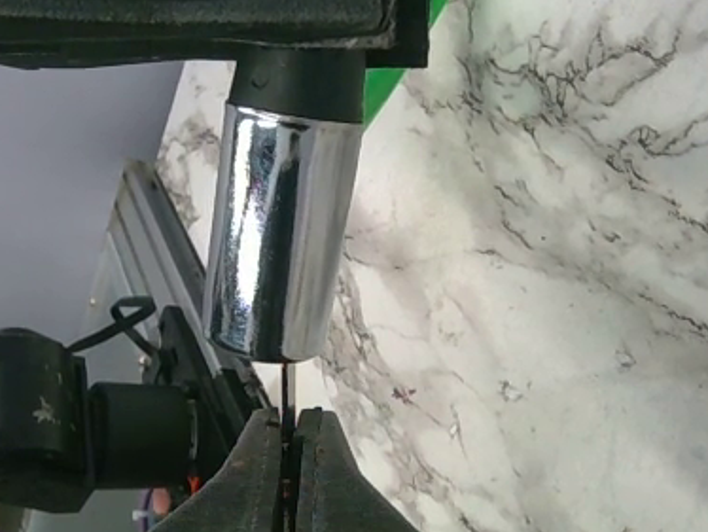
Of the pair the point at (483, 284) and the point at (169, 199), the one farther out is the point at (169, 199).
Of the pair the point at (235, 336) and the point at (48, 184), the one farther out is the point at (48, 184).
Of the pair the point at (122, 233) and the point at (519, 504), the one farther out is the point at (122, 233).
